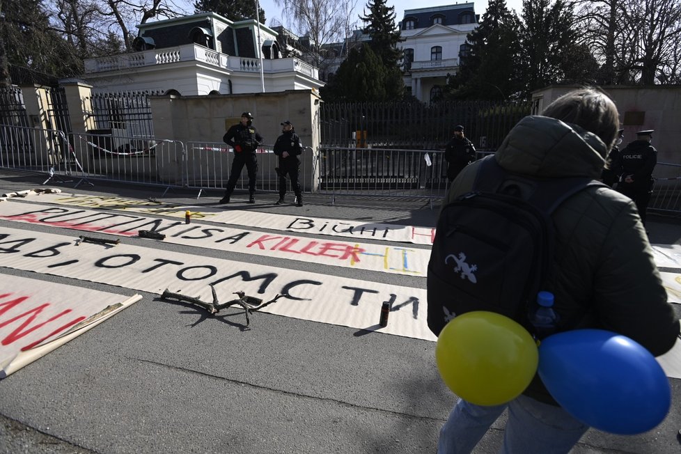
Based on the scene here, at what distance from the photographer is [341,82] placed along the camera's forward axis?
34750mm

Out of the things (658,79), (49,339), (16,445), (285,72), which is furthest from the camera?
(285,72)

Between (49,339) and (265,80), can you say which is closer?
(49,339)

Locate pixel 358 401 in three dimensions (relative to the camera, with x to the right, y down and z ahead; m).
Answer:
(0.12, 1.18, 2.65)

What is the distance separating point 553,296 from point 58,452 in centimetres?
259

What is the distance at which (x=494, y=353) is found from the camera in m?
1.20

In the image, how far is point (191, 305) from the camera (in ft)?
12.6

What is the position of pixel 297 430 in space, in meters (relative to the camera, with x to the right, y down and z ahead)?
(-0.26, 1.23, 2.38)

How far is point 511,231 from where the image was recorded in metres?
1.30

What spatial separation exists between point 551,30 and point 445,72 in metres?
39.4

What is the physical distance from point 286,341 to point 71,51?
2398 cm

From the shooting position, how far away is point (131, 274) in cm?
454

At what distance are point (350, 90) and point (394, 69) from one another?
8.32 metres

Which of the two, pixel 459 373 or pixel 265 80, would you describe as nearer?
pixel 459 373

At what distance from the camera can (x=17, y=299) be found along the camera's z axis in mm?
3664

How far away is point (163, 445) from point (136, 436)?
0.59ft

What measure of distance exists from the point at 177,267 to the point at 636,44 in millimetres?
24464

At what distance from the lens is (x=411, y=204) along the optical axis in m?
9.69

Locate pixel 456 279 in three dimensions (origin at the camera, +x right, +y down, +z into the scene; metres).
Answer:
(0.43, 0.20, 1.47)

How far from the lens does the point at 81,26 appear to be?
23.6 meters

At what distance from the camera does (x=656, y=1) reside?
731 inches

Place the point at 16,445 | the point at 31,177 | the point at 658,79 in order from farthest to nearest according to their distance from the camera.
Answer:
the point at 658,79 → the point at 31,177 → the point at 16,445

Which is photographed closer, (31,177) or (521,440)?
(521,440)
